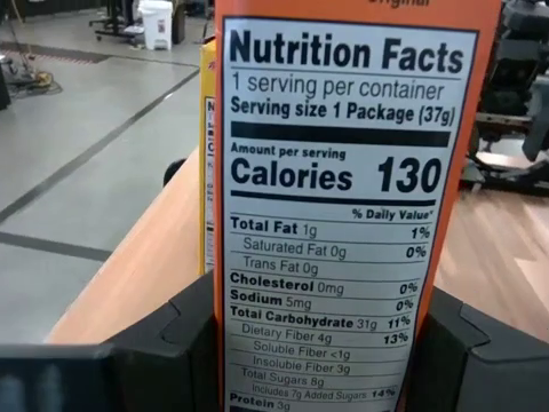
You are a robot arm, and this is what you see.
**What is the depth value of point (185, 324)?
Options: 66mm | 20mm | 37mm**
66mm

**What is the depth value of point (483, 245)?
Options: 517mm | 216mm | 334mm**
517mm

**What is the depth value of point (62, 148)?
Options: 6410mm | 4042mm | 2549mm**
2549mm

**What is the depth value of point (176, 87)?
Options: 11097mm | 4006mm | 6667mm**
4006mm

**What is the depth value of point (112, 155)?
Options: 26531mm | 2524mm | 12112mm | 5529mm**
2524mm

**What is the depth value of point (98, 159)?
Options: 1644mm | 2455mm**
2455mm

